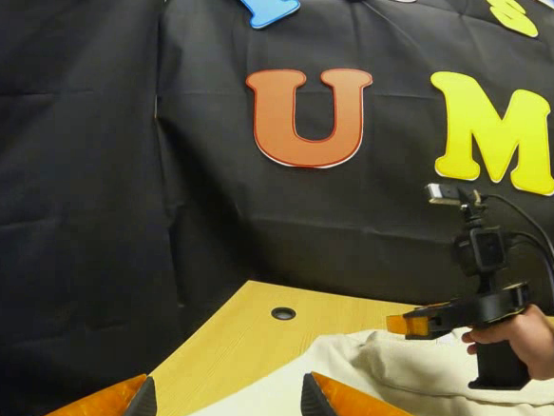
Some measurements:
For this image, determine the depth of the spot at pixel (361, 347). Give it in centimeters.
Roughly 41.9 cm from the viewpoint.
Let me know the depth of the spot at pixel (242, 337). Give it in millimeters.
I'd estimate 493 mm.
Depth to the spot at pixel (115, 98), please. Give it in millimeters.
664 mm from the camera.
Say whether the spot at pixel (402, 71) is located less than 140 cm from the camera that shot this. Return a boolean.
True
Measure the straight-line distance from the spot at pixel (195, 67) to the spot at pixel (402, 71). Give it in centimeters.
roughly 52.8 cm
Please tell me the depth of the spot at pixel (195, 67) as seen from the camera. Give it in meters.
That's 0.735 m.
